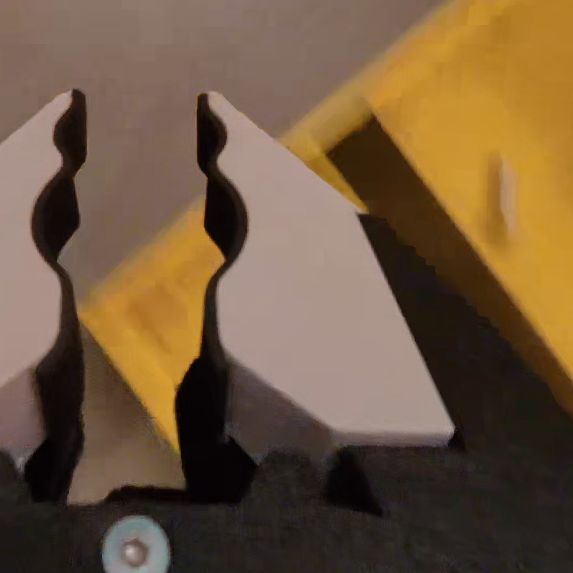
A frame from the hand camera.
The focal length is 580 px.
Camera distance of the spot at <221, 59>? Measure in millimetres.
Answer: 302mm.
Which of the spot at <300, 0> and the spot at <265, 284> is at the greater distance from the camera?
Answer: The spot at <300, 0>.
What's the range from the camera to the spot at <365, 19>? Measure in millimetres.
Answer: 322mm.
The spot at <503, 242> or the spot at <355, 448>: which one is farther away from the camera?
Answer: The spot at <503, 242>.
